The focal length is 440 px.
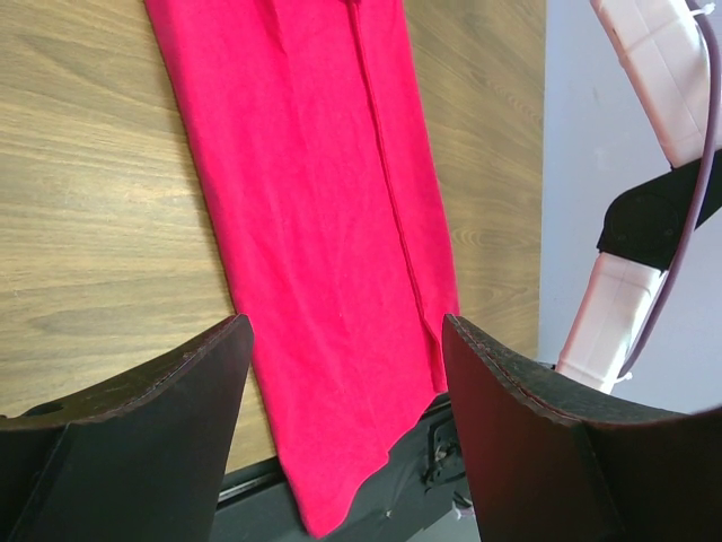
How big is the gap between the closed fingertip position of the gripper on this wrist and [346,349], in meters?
0.236

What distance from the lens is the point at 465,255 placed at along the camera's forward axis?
558 millimetres

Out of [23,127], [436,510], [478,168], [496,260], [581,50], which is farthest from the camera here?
[581,50]

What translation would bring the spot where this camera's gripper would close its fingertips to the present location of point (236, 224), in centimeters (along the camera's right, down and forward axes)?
(-7.8, -5.1, 14.1)

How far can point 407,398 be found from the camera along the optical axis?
458 millimetres

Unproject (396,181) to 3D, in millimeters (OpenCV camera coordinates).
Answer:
(32, -95, 437)

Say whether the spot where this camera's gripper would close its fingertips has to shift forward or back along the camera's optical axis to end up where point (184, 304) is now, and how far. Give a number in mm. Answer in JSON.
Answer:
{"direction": "forward", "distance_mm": 124}

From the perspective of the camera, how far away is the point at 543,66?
76.9cm

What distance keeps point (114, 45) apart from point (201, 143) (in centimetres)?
6.5

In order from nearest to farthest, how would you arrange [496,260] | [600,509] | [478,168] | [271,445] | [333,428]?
[600,509], [271,445], [333,428], [478,168], [496,260]

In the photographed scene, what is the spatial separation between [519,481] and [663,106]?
40.6 centimetres

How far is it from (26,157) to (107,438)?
208 millimetres

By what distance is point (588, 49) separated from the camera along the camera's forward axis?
0.753 metres

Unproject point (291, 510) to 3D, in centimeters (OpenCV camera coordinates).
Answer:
(-5.7, 18.2, 34.2)

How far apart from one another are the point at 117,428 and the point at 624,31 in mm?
462

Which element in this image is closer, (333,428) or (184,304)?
(184,304)

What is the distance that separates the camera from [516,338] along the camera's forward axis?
2.303 ft

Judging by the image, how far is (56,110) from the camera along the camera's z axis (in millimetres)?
219

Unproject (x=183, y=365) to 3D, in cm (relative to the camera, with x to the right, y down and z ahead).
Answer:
(-4.1, 2.0, 9.9)

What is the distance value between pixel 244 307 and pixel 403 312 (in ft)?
0.635

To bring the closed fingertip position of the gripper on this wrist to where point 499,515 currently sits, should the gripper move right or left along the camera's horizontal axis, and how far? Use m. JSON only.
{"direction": "right", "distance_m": 0.033}

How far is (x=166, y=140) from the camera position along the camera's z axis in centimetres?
26.2

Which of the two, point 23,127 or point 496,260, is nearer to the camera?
point 23,127

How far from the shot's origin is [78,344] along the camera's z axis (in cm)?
22.9

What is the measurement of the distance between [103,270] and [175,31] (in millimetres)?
144

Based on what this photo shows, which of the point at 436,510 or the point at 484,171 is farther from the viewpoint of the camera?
the point at 484,171

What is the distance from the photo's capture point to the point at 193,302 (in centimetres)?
27.8
